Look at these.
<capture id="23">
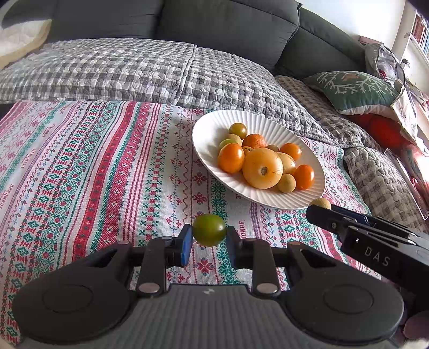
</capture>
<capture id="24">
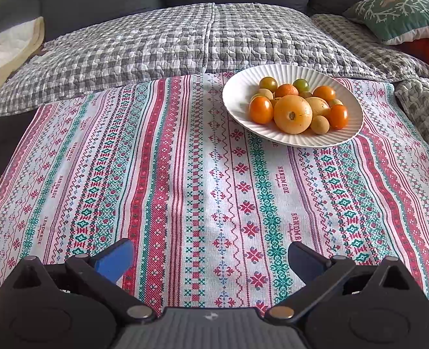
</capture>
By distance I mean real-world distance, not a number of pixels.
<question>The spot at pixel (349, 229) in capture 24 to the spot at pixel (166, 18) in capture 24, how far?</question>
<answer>72.2 cm</answer>
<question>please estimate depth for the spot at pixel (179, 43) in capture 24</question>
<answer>43.1 cm</answer>
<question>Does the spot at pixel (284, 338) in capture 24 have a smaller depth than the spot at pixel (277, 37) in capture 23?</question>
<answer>yes</answer>
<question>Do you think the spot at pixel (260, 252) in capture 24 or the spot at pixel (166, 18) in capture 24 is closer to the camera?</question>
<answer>the spot at pixel (260, 252) in capture 24</answer>
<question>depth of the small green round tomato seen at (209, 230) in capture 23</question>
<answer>14.6 cm</answer>
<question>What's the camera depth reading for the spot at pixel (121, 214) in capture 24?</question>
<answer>25.7 cm</answer>
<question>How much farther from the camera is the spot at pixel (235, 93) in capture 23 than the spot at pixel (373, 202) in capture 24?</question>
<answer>13.9 cm</answer>
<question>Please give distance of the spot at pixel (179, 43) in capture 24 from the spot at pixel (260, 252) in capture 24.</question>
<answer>41.3 cm</answer>
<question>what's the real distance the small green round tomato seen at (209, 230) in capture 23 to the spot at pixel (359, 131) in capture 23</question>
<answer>52.8 cm</answer>
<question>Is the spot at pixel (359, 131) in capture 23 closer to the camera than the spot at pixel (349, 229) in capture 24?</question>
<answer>no</answer>
